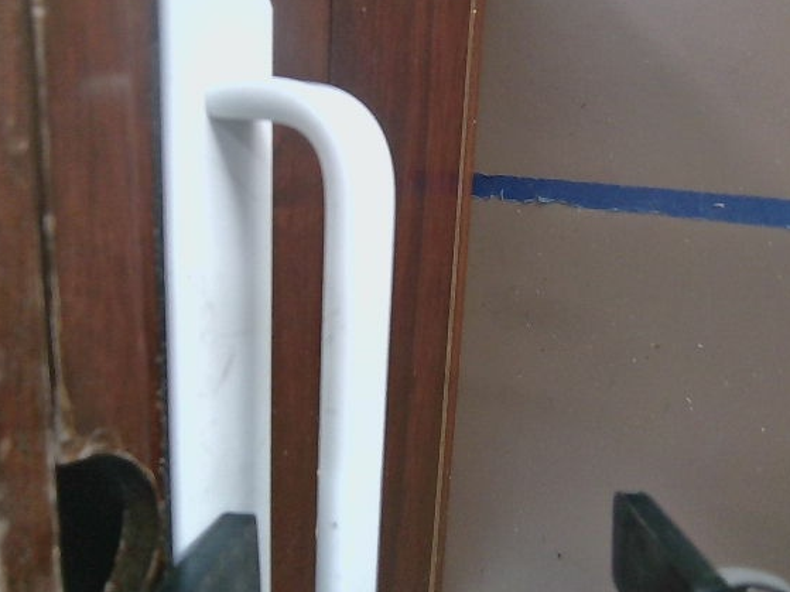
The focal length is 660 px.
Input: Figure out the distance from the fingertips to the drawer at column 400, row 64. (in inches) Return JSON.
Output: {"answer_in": 5.0}
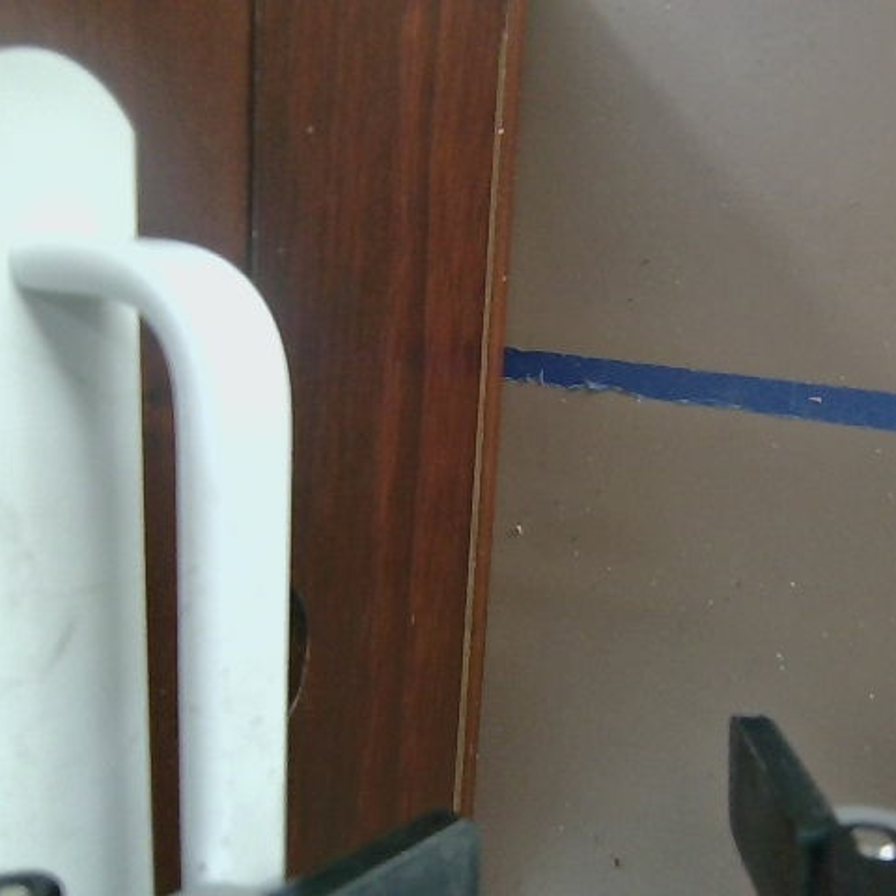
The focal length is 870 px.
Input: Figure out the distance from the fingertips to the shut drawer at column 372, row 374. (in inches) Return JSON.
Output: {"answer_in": 3.7}
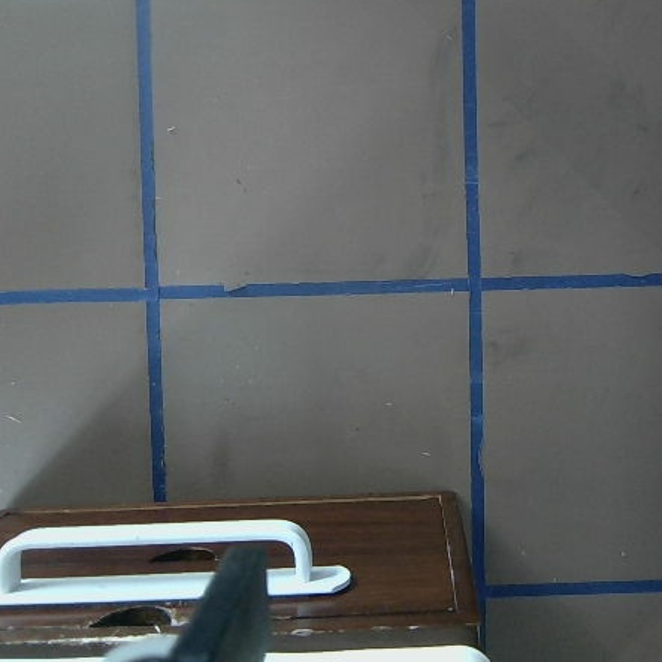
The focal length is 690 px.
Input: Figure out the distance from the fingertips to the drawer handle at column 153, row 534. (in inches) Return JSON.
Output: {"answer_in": 10.5}
